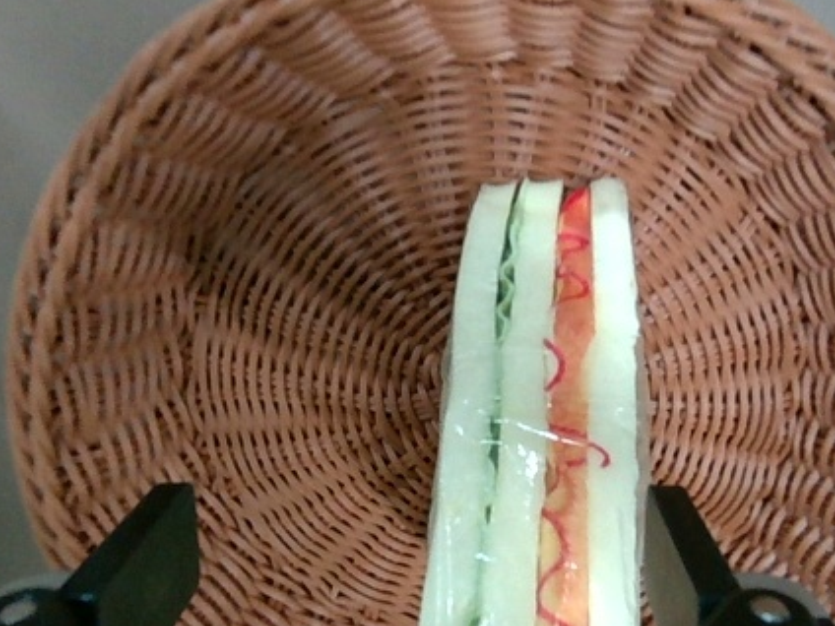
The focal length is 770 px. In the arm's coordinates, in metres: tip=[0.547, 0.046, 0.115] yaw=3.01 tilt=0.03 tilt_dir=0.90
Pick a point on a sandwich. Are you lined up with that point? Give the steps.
Sandwich: pixel (536, 459)
Where the gripper would land: (437, 431)
Error right in the image: about 0.025 m
Error up in the image: about -0.004 m
Image right, in the arm's axes = (cos(yaw), sin(yaw)) = (cos(3.01), sin(3.01)) = (-0.991, 0.131)
Image up, in the arm's axes = (-sin(yaw), cos(yaw)) = (-0.131, -0.991)
Move = error right * image right + error up * image up = 0.025 * (-0.991, 0.131) + (-0.004) * (-0.131, -0.991) = (-0.024, 0.007) m
Target = tip + move = (0.547, 0.046) + (-0.024, 0.007) = (0.523, 0.053) m
Distance to move = sqrt((-0.024)^2 + 0.007^2) = 0.025 m
Lined up (within 0.02 m)? 0.025 >= 0.02, so no
